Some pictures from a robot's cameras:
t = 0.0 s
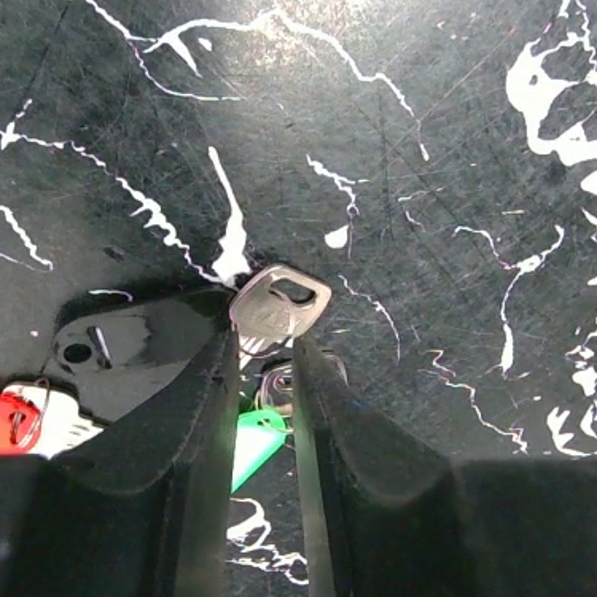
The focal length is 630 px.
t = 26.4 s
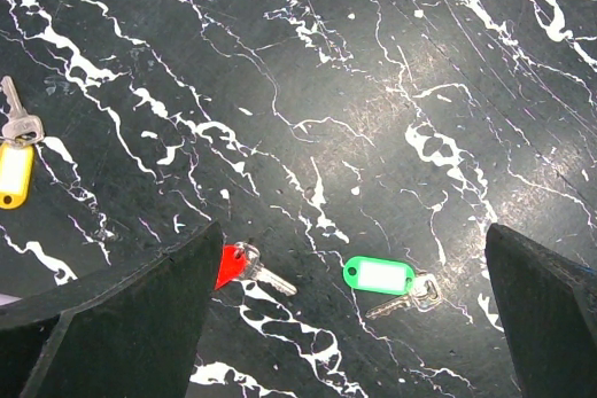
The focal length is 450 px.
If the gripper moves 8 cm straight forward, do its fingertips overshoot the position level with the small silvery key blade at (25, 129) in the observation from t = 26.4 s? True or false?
False
